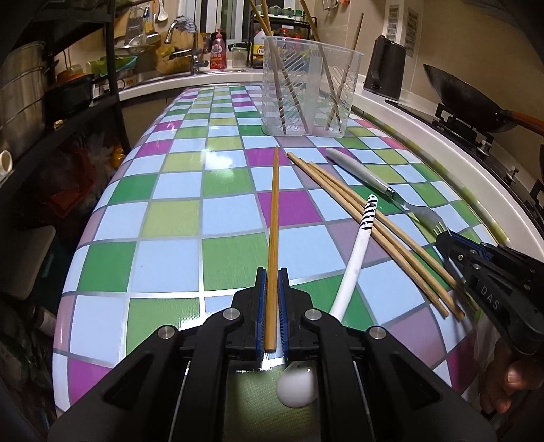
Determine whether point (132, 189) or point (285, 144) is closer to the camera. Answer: point (132, 189)
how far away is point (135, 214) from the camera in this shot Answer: 15.8 centimeters
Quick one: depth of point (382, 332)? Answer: 6.4 centimeters
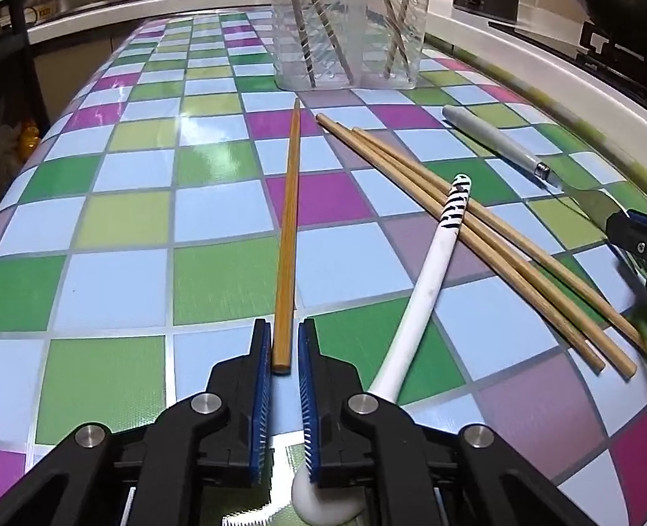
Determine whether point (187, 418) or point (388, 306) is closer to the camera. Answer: point (187, 418)
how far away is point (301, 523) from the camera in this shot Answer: 8.9 centimeters
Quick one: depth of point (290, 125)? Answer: 25.9 centimeters
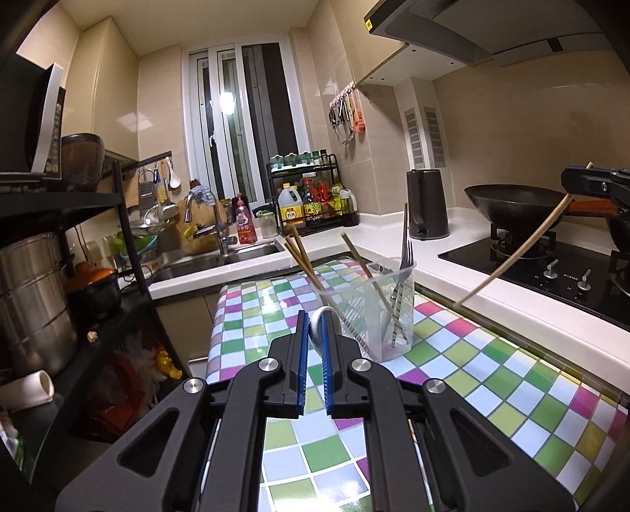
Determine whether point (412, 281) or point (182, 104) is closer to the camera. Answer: point (412, 281)
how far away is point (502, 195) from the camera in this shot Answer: 60.3 centimeters
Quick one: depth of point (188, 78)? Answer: 113.0 centimeters
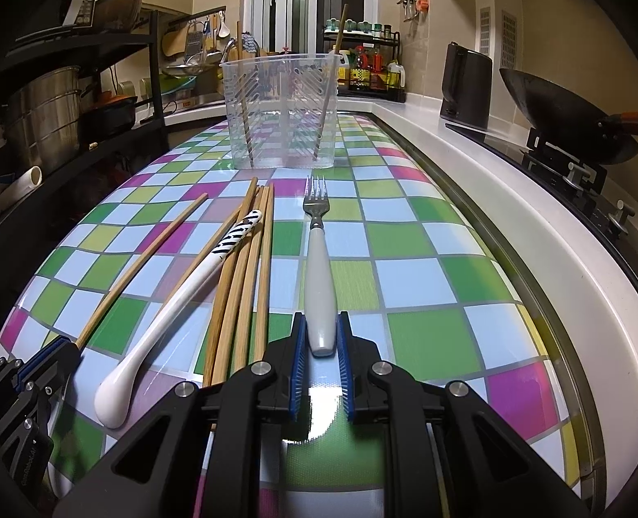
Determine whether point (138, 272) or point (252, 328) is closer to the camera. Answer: point (252, 328)
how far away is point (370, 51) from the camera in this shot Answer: 94.0 centimeters
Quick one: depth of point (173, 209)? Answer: 23.6 centimeters
